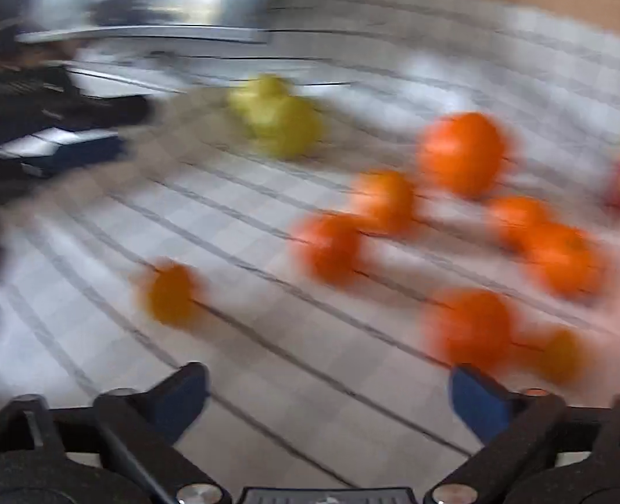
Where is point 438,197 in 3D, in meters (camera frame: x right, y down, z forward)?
(0.102, -0.044, 0.333)

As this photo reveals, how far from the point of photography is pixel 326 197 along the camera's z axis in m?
0.33

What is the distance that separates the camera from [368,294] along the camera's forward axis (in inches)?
9.58

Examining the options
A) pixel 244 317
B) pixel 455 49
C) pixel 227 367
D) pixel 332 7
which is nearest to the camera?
pixel 227 367

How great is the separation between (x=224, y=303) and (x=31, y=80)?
15.4 centimetres

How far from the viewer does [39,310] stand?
22.6cm

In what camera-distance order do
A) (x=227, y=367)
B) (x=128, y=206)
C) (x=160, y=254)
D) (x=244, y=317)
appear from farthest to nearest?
(x=128, y=206) → (x=160, y=254) → (x=244, y=317) → (x=227, y=367)

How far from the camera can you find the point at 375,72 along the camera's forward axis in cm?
42.8

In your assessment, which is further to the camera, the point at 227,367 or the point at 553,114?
the point at 553,114

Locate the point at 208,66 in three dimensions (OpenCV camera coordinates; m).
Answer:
(-0.144, -0.261, 0.560)

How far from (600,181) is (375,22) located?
0.962 ft

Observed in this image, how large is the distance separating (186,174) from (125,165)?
0.182ft

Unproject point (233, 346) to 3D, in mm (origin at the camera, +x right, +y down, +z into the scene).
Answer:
(-39, 47, 212)

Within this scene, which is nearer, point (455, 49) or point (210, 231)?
point (210, 231)

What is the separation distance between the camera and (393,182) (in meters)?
0.27

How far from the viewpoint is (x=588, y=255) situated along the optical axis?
21.6cm

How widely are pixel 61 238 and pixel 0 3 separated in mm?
893

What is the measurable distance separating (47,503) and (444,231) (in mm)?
287

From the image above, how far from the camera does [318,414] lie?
0.594 ft

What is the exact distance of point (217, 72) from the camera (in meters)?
0.55

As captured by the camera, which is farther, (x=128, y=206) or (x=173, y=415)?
(x=128, y=206)

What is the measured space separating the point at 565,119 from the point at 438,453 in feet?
1.13

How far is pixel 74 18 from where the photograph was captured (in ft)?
1.89
